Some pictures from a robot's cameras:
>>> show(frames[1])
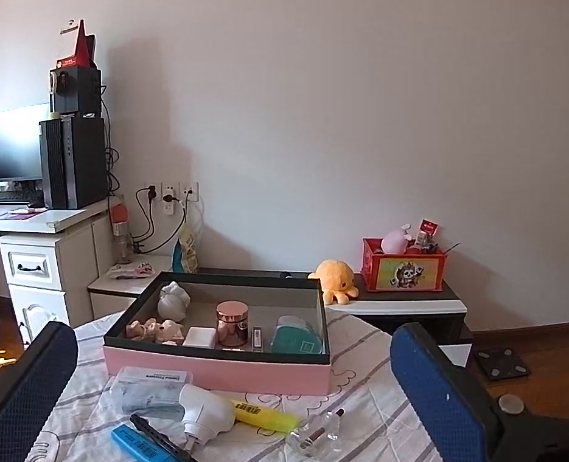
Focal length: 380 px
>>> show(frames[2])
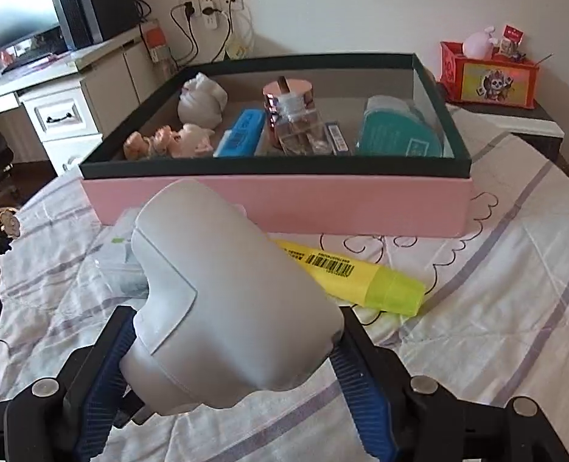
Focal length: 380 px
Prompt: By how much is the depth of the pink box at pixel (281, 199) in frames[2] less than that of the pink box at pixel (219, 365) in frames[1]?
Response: 0.169 m

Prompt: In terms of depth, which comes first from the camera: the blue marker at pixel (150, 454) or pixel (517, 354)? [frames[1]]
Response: the blue marker at pixel (150, 454)

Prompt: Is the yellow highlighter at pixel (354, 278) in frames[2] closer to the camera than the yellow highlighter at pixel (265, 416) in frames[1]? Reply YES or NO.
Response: YES

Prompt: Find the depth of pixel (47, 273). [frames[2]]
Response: 0.238 m

